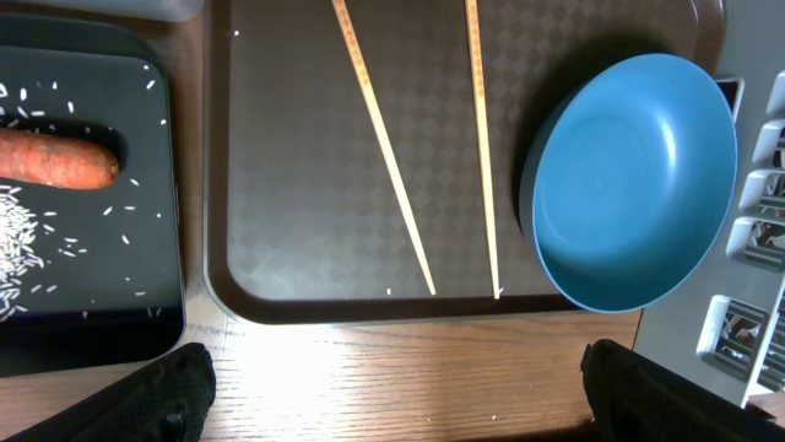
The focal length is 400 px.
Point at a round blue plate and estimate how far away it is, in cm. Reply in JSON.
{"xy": [635, 178], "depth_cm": 35.9}
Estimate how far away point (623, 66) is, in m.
0.284
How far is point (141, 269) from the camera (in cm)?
25.8
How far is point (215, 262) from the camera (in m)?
0.268
